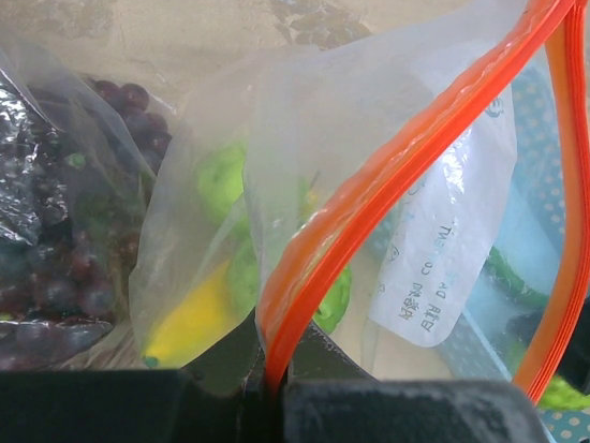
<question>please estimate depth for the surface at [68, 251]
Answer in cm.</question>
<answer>19.5 centimetres.</answer>
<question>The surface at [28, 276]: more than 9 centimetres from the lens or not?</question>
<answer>Yes.</answer>
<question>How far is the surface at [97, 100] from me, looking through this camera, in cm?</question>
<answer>21.6 centimetres.</answer>
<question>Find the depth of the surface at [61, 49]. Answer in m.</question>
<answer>0.301 metres.</answer>
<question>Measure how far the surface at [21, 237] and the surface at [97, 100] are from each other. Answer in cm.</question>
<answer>8.0 centimetres.</answer>
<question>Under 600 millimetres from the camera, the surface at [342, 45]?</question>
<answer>Yes.</answer>
